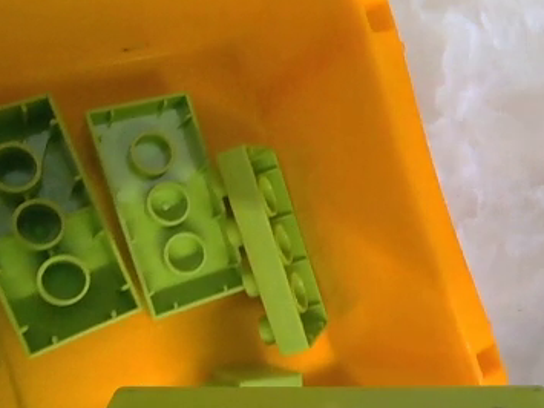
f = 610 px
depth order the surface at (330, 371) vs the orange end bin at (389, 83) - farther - The surface at (330, 371)
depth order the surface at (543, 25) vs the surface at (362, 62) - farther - The surface at (543, 25)
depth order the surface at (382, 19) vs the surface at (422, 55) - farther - The surface at (422, 55)
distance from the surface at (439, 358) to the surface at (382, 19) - 3 inches
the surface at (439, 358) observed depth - 6 inches
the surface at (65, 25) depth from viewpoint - 6 inches
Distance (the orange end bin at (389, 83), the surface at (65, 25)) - 3 inches
